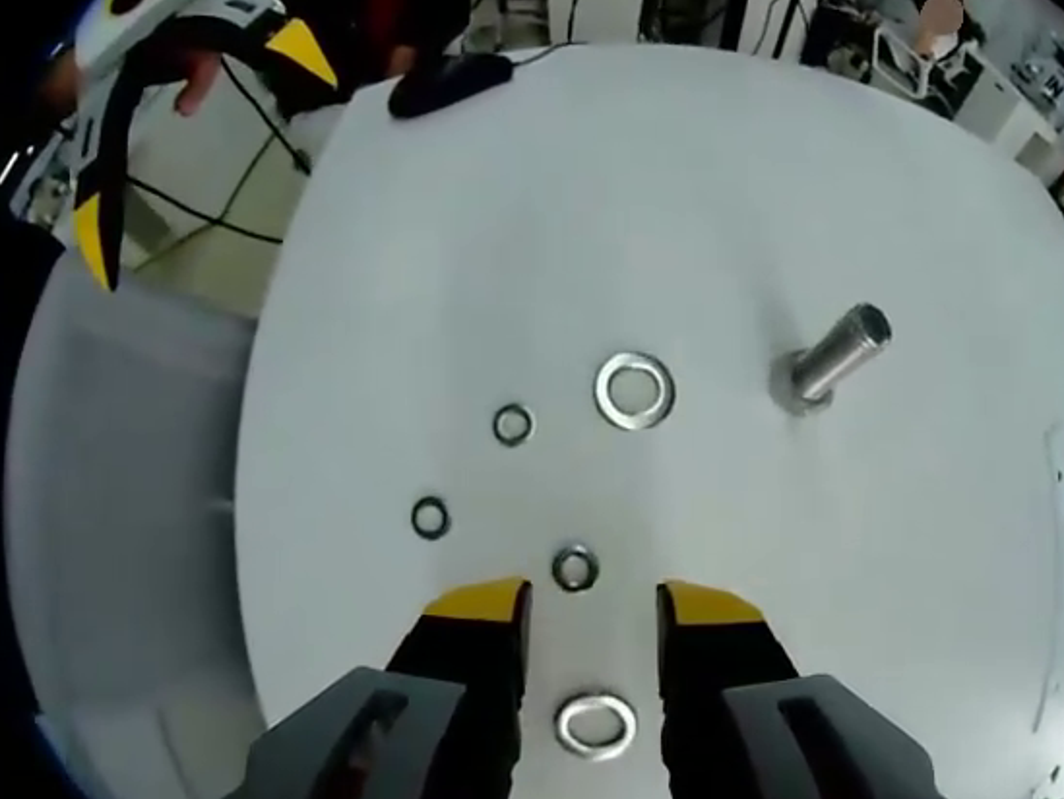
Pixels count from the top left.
gripper opening for the washer at [628, 359]: 3.4cm.
range to the washer at [628, 359]: 18.4cm.
